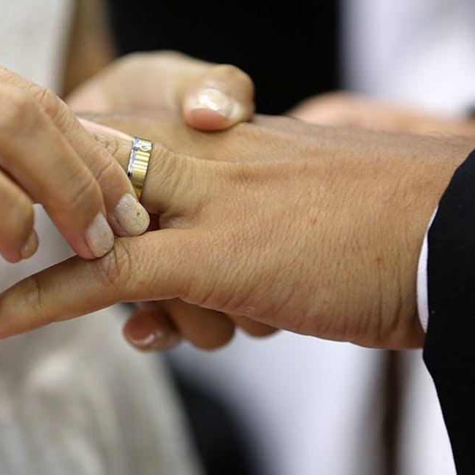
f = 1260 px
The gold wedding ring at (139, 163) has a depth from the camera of 38 centimeters.
